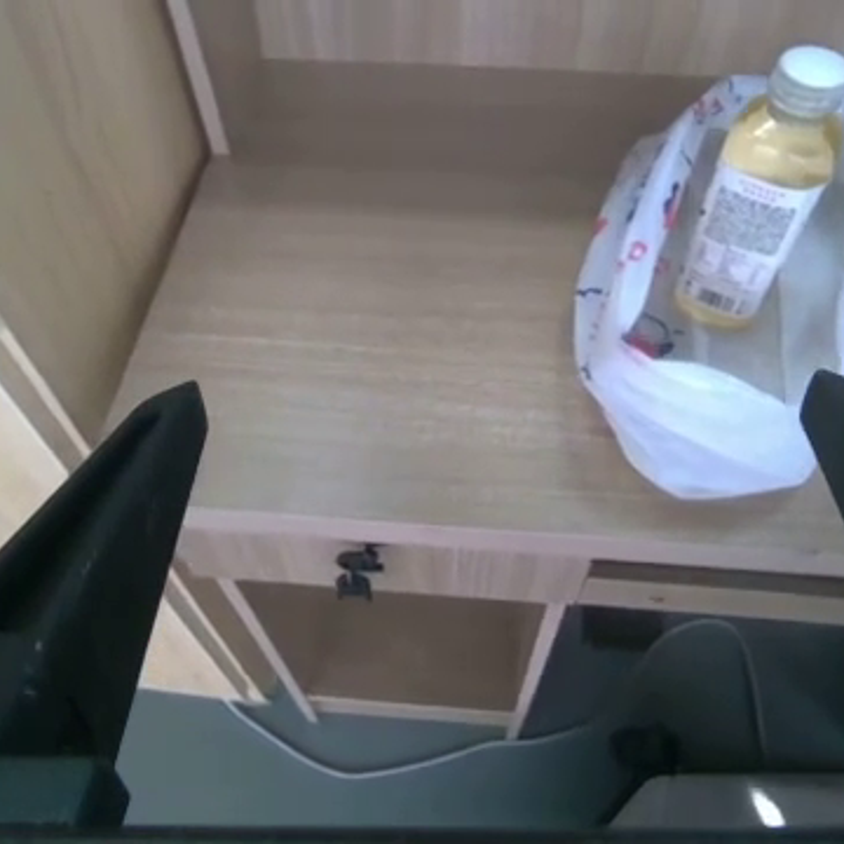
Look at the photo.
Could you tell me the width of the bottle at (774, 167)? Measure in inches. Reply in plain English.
The bottle at (774, 167) measures 2.3 inches across.
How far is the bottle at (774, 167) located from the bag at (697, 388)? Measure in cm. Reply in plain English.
In the real scene, the bottle at (774, 167) and the bag at (697, 388) are separated by 13.8 centimeters, point to point.
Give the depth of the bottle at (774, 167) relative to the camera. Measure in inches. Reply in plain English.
In camera coordinates, the bottle at (774, 167) has a depth of 16.6 inches.
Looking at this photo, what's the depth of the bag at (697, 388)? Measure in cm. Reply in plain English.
From the lens, the bag at (697, 388) is about 38.9 centimeters away.
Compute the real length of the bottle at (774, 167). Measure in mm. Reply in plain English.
Taking its longest dimension, the bottle at (774, 167) measures about 174 millimeters.
